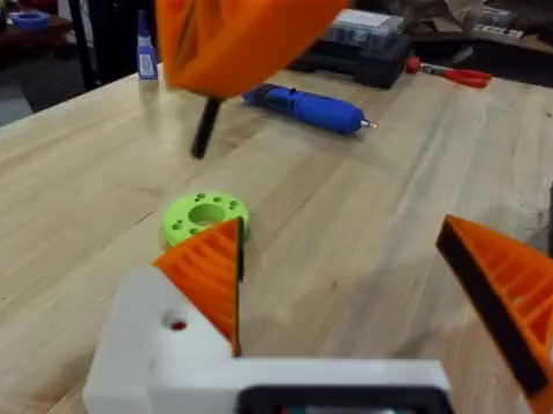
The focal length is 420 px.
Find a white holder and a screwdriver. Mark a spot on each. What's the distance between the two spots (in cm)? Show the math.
White holder: at (159, 335), depth ≈ 13.2 cm
Screwdriver: at (308, 109), depth ≈ 62.6 cm
Offset across the image ≈ 22.5 cm
Depth offset = 62.6 − 13.2 = 49.4 cm
Total distance = √(offset across the image² + depth offset²) = √(22.5² + 49.4²) = 54.3 cm
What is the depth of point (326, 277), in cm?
39.2
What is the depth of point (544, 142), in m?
0.634
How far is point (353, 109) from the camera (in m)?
0.597
